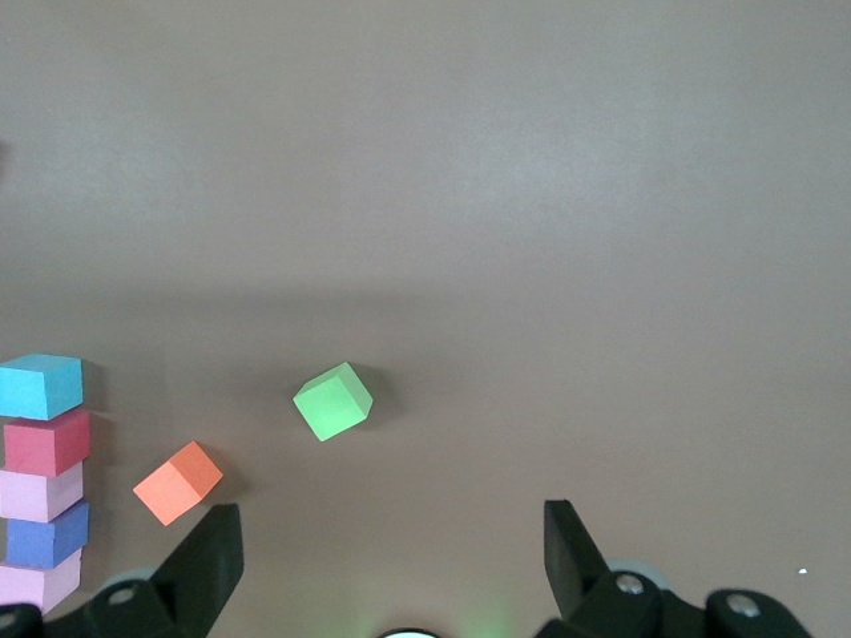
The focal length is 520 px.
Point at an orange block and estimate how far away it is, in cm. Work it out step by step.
Pixel: (184, 479)
Edges: (164, 465), (196, 504)
Size in the image = √((196 − 164)² + (504 − 465)²) = 50 px
Actual size ≈ 5.9 cm
Depth = focal length × actual size / size in the image = 520 × 5.9 / 50 = 61.4 cm
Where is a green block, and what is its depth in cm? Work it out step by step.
Pixel: (333, 402)
Edges: (306, 419), (362, 385)
Size in the image = √((362 − 306)² + (419 − 385)²) = 66 px
Actual size ≈ 7.2 cm
Depth = focal length × actual size / size in the image = 520 × 7.2 / 66 = 56.7 cm
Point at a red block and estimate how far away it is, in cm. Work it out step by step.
Pixel: (43, 448)
Edges: (46, 422), (49, 476)
Size in the image = √((49 − 46)² + (476 − 422)²) = 54 px
Actual size ≈ 6.4 cm
Depth = focal length × actual size / size in the image = 520 × 6.4 / 54 = 61.6 cm
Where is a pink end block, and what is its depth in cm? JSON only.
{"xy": [31, 497], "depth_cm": 60.9}
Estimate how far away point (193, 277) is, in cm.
60.8
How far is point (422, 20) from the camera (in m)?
0.54
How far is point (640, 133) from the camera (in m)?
0.55
